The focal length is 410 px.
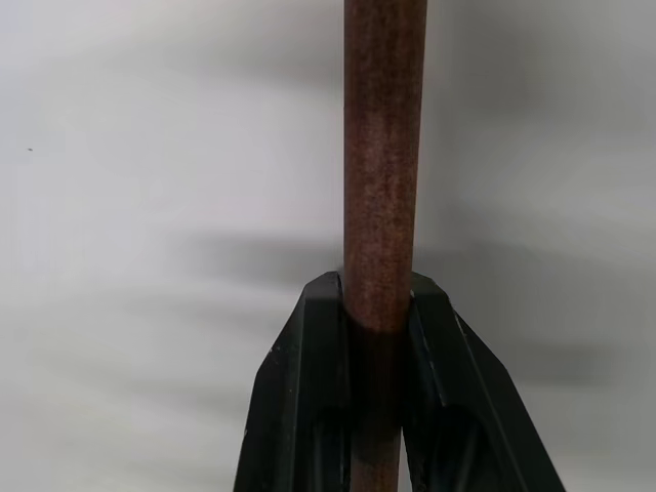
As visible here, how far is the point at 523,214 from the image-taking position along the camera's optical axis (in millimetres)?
98

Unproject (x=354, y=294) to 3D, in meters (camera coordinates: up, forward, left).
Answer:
(-0.008, 0.071, -0.005)

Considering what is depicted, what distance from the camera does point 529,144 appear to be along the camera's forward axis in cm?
9.2

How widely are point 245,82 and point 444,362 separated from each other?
3.04 inches

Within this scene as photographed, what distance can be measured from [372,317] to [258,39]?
0.230ft

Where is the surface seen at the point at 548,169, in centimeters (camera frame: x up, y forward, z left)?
(1.8, 9.5, -5.4)

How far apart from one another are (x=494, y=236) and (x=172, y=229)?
0.085 metres

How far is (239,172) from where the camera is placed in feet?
0.345

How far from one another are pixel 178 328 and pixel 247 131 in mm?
61

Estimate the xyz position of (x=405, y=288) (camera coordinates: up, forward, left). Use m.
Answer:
(-0.007, 0.070, -0.014)

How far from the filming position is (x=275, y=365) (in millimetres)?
65

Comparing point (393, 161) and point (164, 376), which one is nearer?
point (393, 161)

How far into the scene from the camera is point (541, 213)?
98mm

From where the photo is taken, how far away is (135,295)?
119 mm

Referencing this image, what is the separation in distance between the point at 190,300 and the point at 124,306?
22 mm

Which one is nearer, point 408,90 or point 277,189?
point 408,90

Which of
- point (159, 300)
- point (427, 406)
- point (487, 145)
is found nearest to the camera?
point (427, 406)

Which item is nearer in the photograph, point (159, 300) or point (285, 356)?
point (285, 356)

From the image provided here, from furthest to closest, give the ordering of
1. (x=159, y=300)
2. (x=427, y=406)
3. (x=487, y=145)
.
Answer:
(x=159, y=300) > (x=487, y=145) > (x=427, y=406)

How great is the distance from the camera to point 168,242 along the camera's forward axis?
11.4cm

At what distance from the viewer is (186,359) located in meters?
0.120

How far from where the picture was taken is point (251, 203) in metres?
0.107

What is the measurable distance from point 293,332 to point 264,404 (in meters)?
0.013
